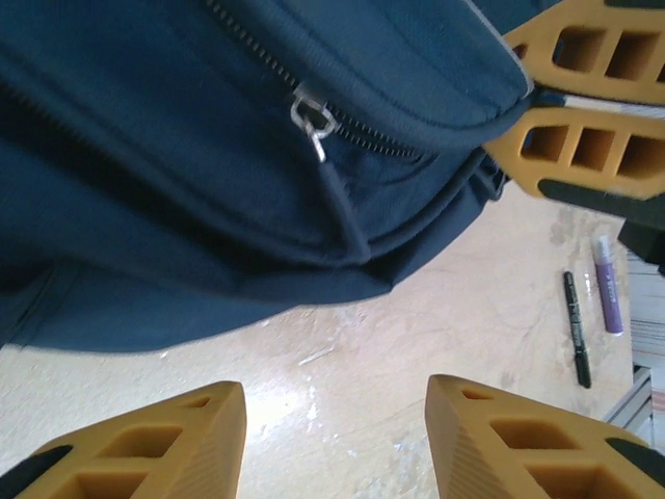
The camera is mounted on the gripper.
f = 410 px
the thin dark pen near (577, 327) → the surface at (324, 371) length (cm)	33.7
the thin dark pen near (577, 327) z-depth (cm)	43.6
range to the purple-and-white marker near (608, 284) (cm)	47.9
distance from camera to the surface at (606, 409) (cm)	50.2
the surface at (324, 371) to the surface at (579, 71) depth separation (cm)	14.3
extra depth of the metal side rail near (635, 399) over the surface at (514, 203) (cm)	20.3
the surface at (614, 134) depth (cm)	9.1
